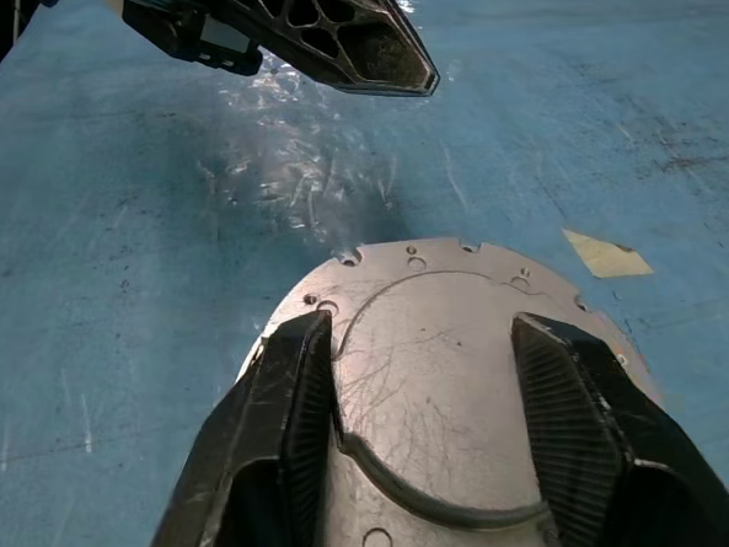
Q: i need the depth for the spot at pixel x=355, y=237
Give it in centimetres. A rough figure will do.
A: 19 centimetres
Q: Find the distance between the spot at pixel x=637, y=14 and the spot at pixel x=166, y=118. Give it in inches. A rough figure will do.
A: 13 inches
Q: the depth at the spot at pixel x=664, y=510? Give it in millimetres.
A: 61 millimetres
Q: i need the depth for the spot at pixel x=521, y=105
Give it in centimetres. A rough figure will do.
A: 26 centimetres
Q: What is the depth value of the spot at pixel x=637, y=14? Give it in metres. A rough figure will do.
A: 0.35 metres
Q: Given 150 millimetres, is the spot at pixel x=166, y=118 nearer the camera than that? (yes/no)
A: no
